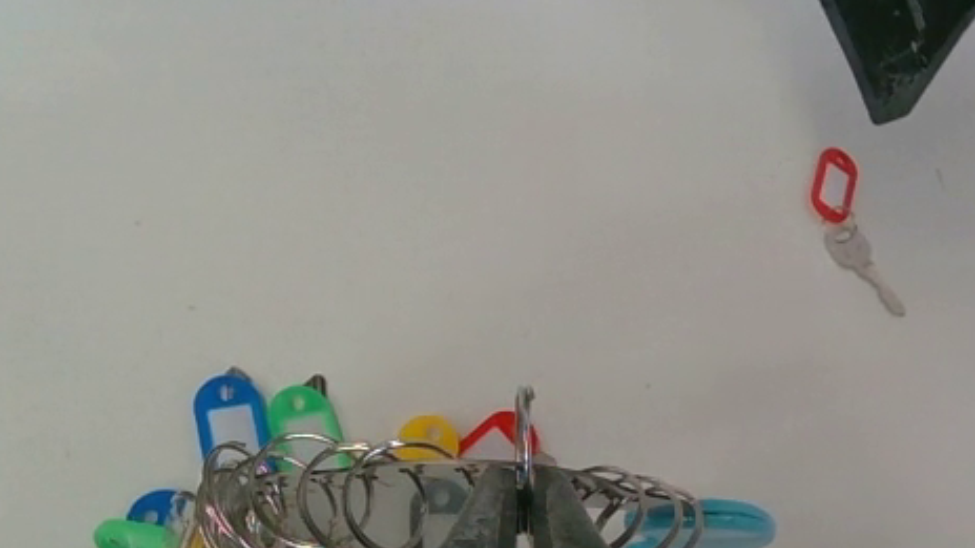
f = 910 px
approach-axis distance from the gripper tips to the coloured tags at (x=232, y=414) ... 0.10 m
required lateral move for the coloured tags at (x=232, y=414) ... left
